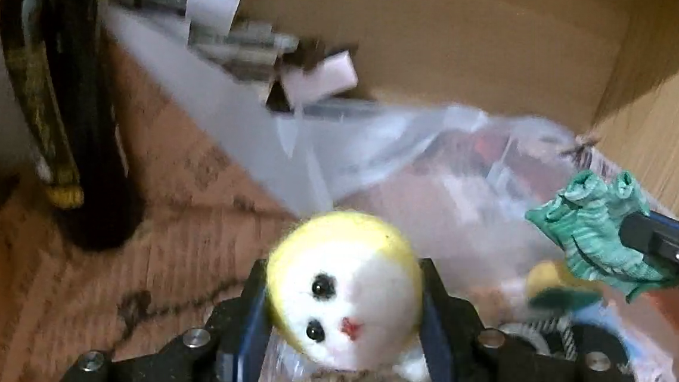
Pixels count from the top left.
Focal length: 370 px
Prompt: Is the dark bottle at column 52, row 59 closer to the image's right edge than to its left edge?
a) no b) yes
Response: a)

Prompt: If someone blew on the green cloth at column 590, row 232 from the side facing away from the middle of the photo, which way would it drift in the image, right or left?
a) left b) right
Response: a)

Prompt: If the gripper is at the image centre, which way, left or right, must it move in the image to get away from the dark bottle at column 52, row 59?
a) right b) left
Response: a)

